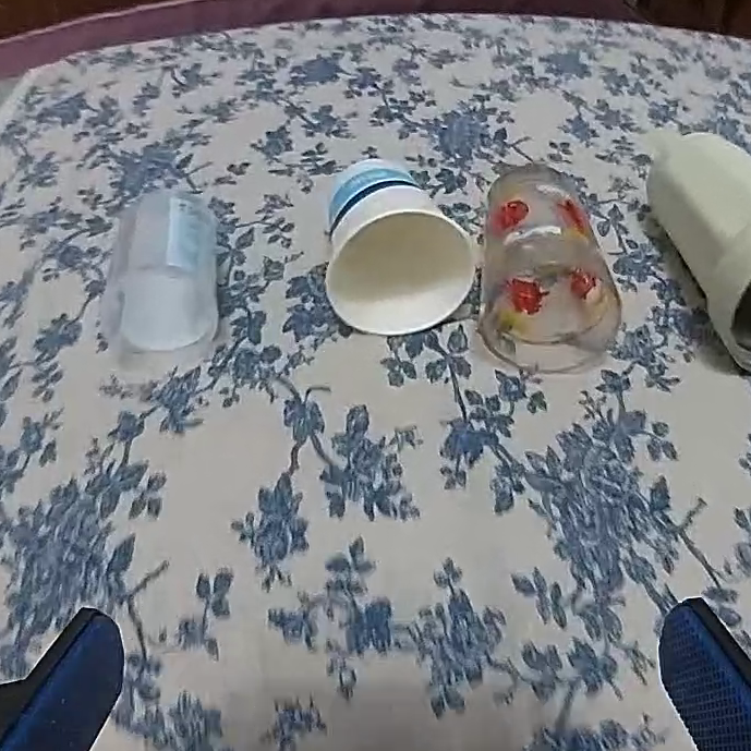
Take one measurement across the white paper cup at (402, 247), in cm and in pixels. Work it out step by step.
True size ≈ 6.9 cm
Edge pixels: (330, 244), (476, 251)
Size in the image = √((476 − 330)² + (251 − 244)²) = 146 px
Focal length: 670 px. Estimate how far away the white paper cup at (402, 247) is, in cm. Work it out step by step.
Distance from the camera = focal length × true size ÷ size in the image = 670 × 6.9 ÷ 146 = 31.7 cm
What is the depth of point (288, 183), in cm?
42.2
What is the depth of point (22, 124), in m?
0.512
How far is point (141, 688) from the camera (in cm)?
22.8
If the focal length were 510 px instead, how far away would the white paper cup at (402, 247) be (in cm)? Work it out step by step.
Distance from the camera = focal length × true size ÷ size in the image = 510 × 6.9 ÷ 146 = 24.1 cm
